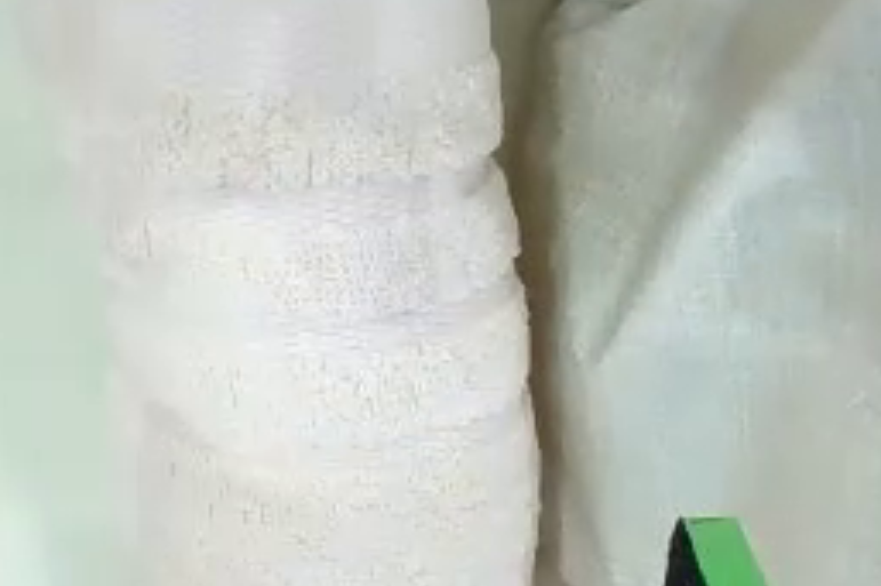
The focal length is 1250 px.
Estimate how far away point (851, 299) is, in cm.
16.0
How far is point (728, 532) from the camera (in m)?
0.13
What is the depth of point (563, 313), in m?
0.23
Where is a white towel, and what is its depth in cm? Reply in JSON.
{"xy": [269, 32], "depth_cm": 15.7}
